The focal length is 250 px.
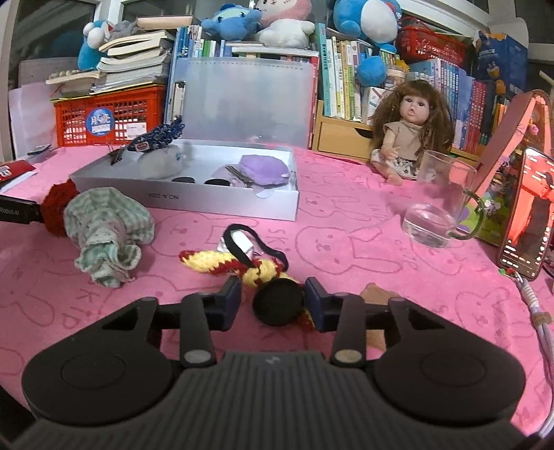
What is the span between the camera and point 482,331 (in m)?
0.149

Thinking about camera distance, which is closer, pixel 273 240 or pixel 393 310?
pixel 393 310

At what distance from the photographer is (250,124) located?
55.2 centimetres

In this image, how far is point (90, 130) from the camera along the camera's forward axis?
54.5 centimetres

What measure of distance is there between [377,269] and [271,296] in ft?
0.376

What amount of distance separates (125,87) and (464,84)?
880 mm

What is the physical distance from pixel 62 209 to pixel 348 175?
44.0 cm

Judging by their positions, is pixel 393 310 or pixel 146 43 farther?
pixel 146 43

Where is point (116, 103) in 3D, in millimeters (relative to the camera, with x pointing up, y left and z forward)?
(295, 397, 516)

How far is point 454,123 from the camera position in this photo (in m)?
0.554

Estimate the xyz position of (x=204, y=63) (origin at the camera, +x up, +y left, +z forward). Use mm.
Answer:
(355, 158, 493)

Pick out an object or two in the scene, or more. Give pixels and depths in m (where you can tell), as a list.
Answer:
- glass mug (440,208)
- phone (526,215)
- black round lid (279,303): 0.154 m
- doll (409,138): 0.473 m
- green striped cloth (107,228): 0.149 m
- black hair band (253,242)

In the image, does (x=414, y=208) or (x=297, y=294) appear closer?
(x=297, y=294)

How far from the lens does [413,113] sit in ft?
1.456

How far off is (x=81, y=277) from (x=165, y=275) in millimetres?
75

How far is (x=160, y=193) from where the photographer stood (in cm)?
26.4

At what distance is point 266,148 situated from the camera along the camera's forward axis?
0.463 meters

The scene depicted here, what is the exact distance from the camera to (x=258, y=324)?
156 mm
